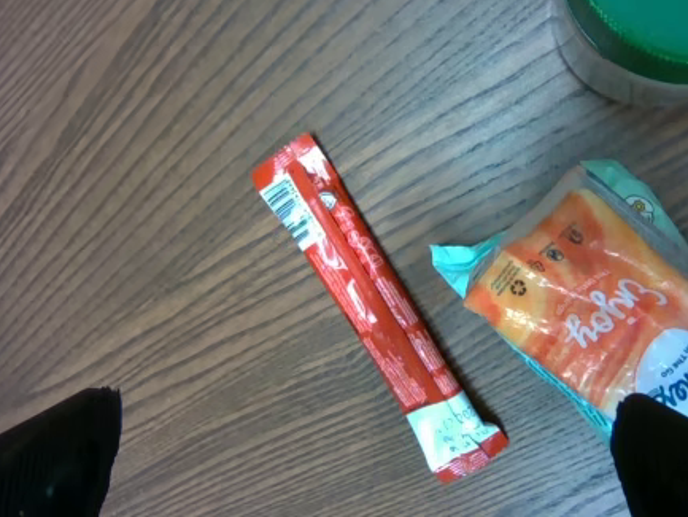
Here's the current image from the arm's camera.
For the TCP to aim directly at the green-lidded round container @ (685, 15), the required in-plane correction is 65 mm right and 67 mm up.
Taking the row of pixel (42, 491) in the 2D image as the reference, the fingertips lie above it.
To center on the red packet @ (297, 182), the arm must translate left.
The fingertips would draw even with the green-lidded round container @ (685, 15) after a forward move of 43 mm.
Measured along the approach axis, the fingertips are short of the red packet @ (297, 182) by 136 mm.
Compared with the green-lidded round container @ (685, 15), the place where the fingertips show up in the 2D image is lower.
